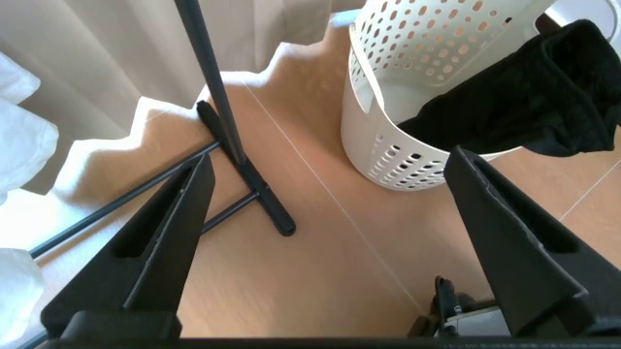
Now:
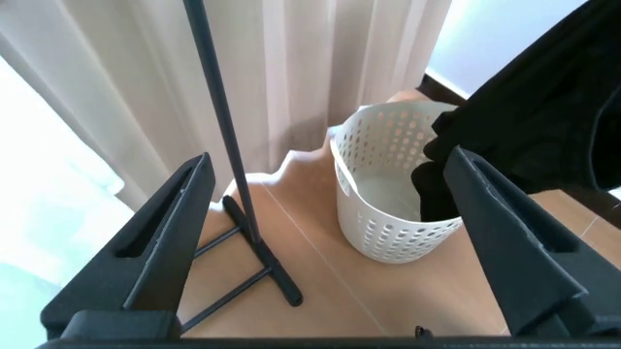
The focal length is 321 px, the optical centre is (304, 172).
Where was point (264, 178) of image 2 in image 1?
[248, 78]
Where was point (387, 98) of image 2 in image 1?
out of view
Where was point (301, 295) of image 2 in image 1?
[294, 224]
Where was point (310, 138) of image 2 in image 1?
[310, 26]
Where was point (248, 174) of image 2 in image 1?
[228, 75]
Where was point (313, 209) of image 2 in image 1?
[310, 122]
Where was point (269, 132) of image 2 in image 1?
[255, 16]
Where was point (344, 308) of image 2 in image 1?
[343, 240]
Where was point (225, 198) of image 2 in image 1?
[200, 104]
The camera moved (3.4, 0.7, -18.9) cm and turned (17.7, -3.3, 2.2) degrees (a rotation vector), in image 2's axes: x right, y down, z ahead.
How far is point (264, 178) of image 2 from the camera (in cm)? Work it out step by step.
In image 1: (248, 78)
Lens distortion: small
Corrected for the turn = (248, 78) rotated by (-17.7, 3.3, -2.2) degrees = (267, 182)
Disparity in y = 182 - 178 = 4 px, too small to triangulate
Depth by eye: about 109.5 cm
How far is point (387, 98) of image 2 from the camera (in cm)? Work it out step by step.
In image 1: out of view, so can't triangulate
Depth by eye: about 126.0 cm
